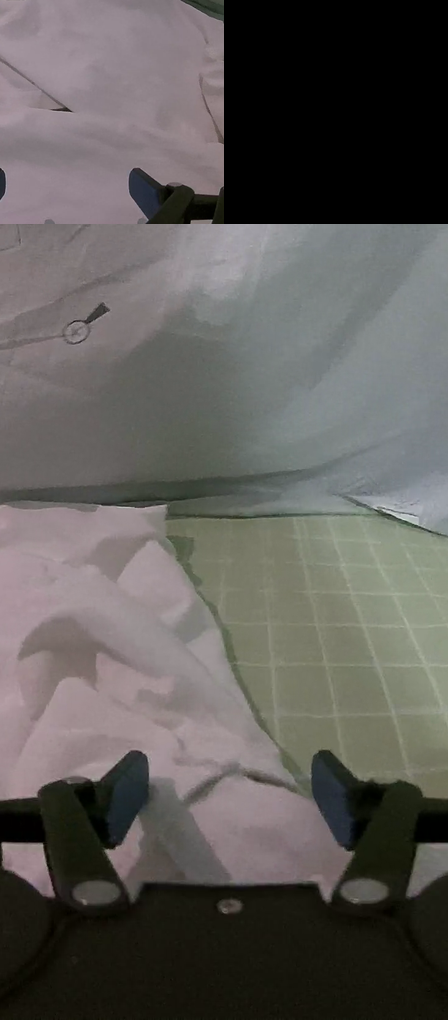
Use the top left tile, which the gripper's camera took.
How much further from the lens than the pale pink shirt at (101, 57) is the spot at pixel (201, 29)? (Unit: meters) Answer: 0.101 m
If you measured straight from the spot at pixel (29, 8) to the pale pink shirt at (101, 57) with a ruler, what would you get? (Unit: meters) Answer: 0.124 m
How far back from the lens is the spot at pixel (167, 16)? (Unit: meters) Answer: 0.423 m
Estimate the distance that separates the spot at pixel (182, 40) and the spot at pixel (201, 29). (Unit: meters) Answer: 0.070 m
